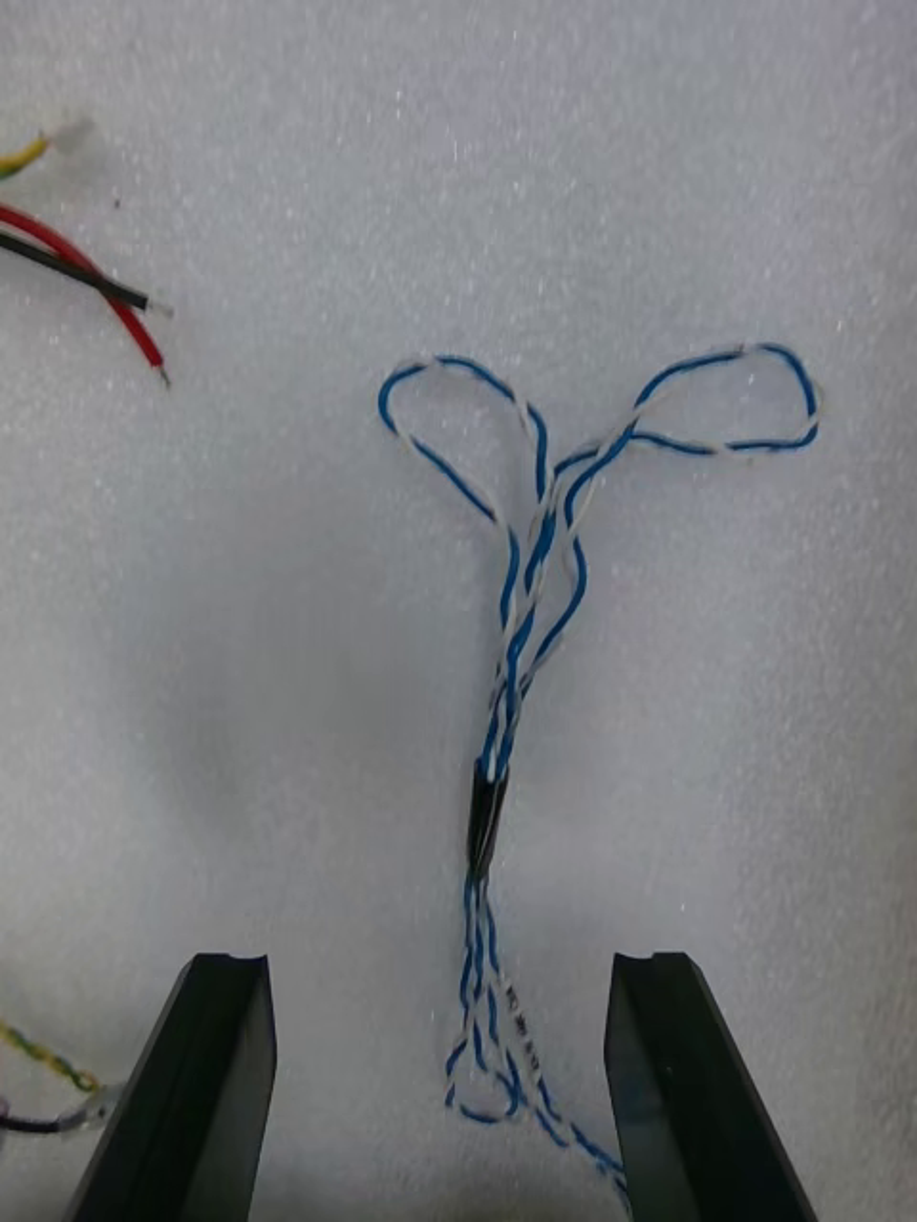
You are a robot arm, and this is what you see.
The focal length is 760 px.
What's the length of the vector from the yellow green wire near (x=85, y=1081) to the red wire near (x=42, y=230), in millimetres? 143
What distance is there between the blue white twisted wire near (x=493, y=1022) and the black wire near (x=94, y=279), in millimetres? 135
